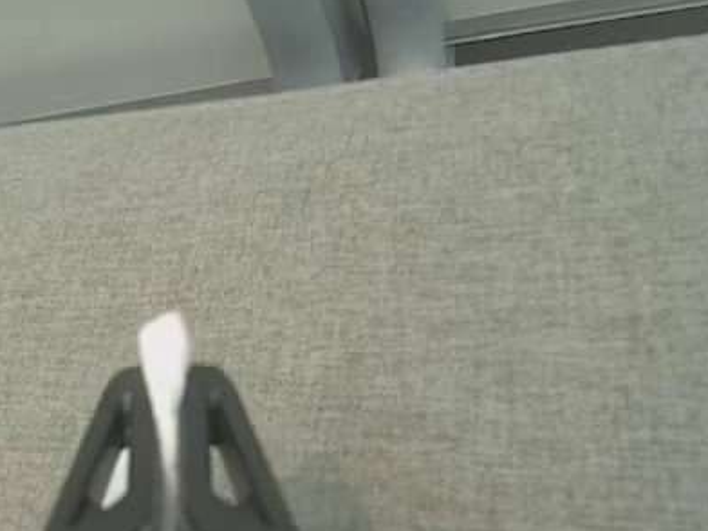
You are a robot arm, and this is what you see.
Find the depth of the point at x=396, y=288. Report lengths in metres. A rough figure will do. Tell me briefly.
The estimated depth of the point at x=396, y=288 from the camera is 0.16 metres.
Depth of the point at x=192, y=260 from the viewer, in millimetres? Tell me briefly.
Seen from the camera, the point at x=192, y=260 lies at a depth of 171 millimetres.
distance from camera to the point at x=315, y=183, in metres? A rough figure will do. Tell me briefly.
Relative to the camera, the point at x=315, y=183 sits at a depth of 0.18 metres.
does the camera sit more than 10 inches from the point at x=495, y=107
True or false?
false
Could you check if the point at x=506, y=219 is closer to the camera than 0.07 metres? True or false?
false
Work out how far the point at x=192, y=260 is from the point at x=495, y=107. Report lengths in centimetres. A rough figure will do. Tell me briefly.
Measured in 3D, the distance from the point at x=192, y=260 to the point at x=495, y=107 is 6 centimetres.
